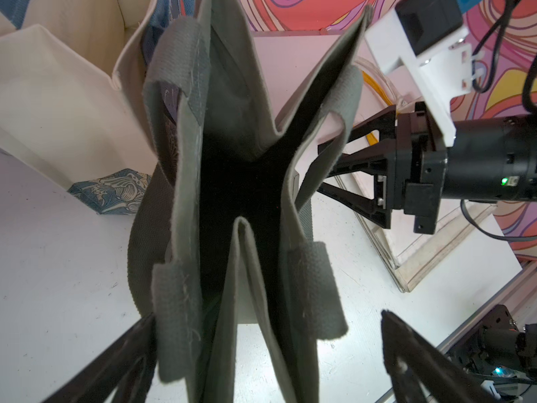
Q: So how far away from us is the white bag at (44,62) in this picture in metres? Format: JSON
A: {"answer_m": 0.136}
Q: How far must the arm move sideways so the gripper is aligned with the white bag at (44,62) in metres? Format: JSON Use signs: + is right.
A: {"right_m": -0.136}
